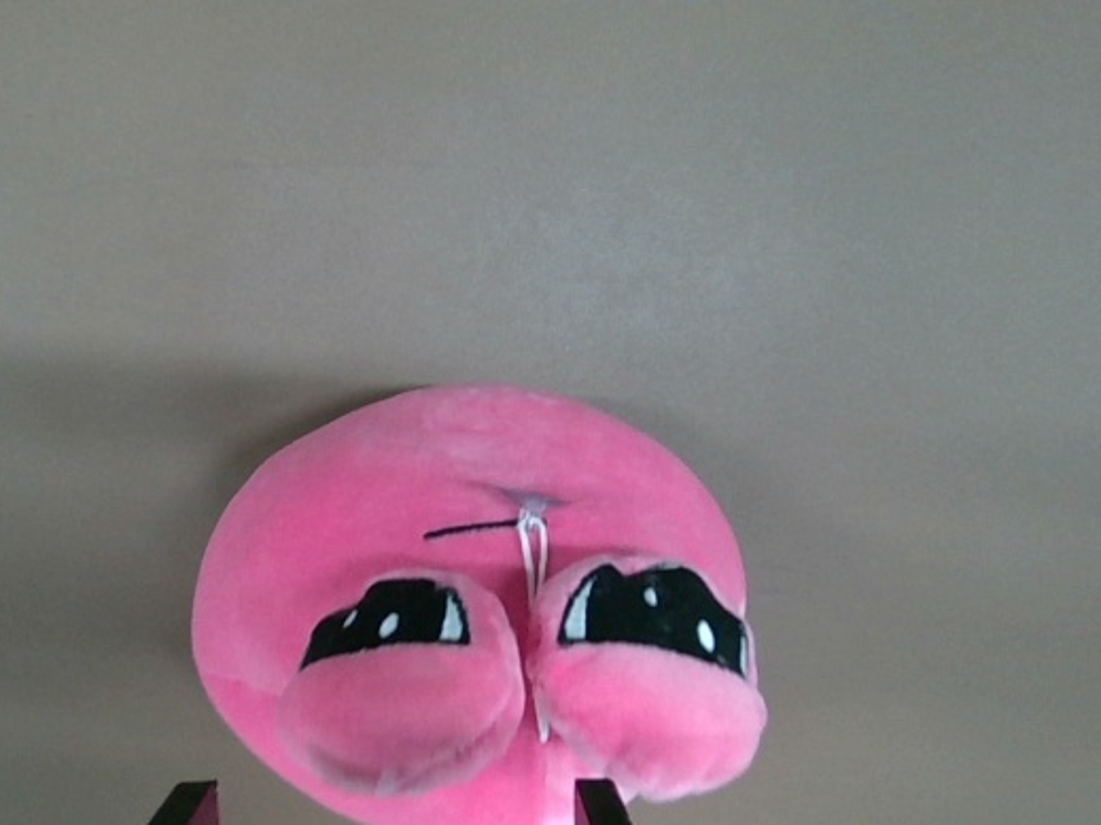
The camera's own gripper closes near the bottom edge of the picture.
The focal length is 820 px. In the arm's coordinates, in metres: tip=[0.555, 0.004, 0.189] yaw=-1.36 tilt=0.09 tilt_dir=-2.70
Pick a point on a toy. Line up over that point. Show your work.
Toy: at (472, 599)
Going straight down, the gripper lands at: (398, 773)
Gap right in the picture ≈ 0.018 m
Gap up in the picture ≈ 0.029 m
Picture right, in the arm's axes = (cos(yaw), sin(yaw)) = (cos(-1.36), sin(-1.36)) = (0.209, -0.978)
Picture up, in the arm's axes = (-sin(yaw), cos(yaw)) = (0.978, 0.209)
Move = gap right · picture right + gap up · picture up = 0.018 · (0.209, -0.978) + 0.029 · (0.978, 0.209) = (0.032, -0.012) m
Goal = tip + move = (0.555, 0.004) + (0.032, -0.012) = (0.587, -0.008) m
Distance to move = √(0.032² + (-0.012)²) = 0.034 m
Lined up before the move (within 0.02 m)? 0.034 ≥ 0.02, so no
